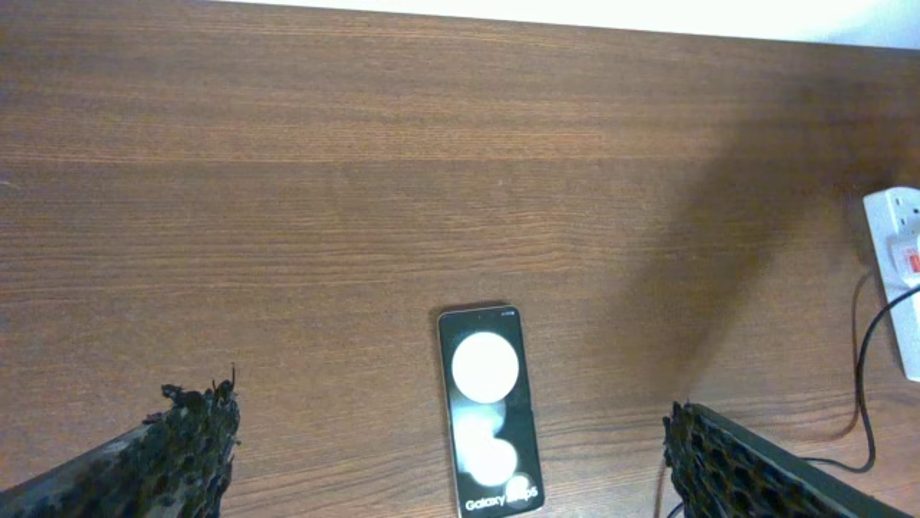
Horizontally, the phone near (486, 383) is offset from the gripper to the right.
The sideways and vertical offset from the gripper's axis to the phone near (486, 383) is 0.021 meters right and 0.187 meters down.
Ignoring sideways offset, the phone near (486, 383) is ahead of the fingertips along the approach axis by 0.229 meters.
